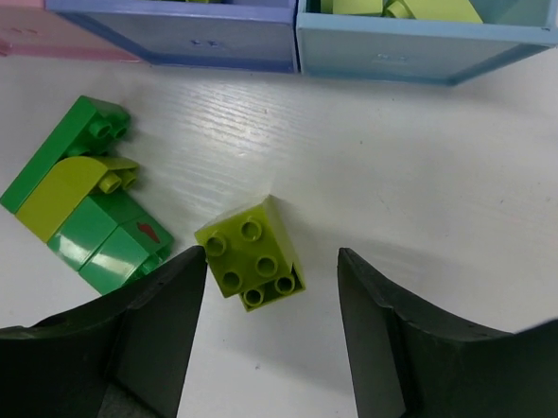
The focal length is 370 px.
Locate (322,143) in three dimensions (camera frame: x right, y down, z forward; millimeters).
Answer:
(21, -32, 183)

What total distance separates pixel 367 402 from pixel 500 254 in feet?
0.422

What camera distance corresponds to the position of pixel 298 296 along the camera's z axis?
195mm

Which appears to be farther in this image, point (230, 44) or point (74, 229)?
point (74, 229)

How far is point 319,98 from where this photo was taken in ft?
0.589

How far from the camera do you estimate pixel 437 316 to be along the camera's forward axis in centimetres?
8.0

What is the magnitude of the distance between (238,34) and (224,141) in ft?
0.227

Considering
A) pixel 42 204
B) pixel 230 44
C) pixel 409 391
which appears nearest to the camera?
pixel 409 391

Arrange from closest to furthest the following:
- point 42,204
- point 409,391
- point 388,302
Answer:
point 409,391
point 388,302
point 42,204

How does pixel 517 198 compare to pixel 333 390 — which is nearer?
pixel 517 198

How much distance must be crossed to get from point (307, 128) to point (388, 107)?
0.040 metres

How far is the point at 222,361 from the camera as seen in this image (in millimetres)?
204

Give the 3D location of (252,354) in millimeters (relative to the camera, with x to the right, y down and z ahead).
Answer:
(-14, 79, 202)

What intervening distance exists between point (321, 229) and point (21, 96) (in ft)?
0.553

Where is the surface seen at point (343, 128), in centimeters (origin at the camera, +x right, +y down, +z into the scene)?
(3.2, -3.9, 18.1)

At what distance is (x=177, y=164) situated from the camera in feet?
0.622

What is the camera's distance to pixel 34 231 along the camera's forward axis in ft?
0.549

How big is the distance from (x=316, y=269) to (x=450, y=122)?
3.86 inches

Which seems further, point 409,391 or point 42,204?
point 42,204

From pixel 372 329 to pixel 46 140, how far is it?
15.5 centimetres

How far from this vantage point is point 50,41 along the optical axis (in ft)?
0.508

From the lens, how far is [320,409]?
0.669ft

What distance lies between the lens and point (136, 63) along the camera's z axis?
184 mm
